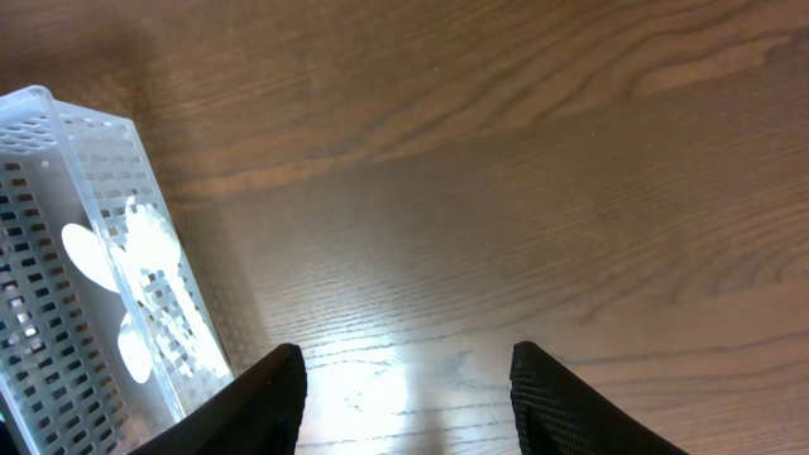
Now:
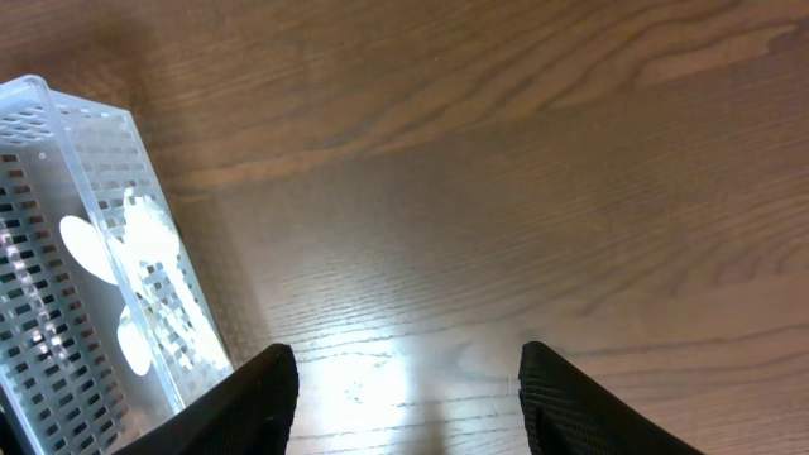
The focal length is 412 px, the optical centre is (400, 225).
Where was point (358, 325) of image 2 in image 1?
[358, 333]
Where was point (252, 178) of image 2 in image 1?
[253, 187]
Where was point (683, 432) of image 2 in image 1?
[683, 441]
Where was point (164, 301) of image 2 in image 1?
[165, 309]
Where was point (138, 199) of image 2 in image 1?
[140, 207]
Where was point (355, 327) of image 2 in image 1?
[356, 335]
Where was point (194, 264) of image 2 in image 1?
[194, 272]
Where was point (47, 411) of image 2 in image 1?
[47, 419]
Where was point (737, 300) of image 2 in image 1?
[736, 308]
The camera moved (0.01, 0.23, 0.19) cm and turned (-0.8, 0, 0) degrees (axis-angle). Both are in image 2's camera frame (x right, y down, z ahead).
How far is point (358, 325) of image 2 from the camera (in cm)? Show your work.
Match in image 1: (358, 333)
Lens distortion: small
With the camera's turn undone = (358, 333) rotated by (0.8, 0, 0) degrees = (358, 327)
Parallax in y = 327 - 325 = 2 px, too small to triangulate
Depth by eye: about 37.0 cm
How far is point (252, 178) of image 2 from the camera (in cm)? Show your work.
Match in image 1: (253, 187)
Lens distortion: small
With the camera's turn undone = (253, 187) rotated by (0.8, 0, 0) degrees = (253, 181)
Parallax in y = 181 - 178 = 3 px, too small to triangulate
Depth by eye: about 35.1 cm
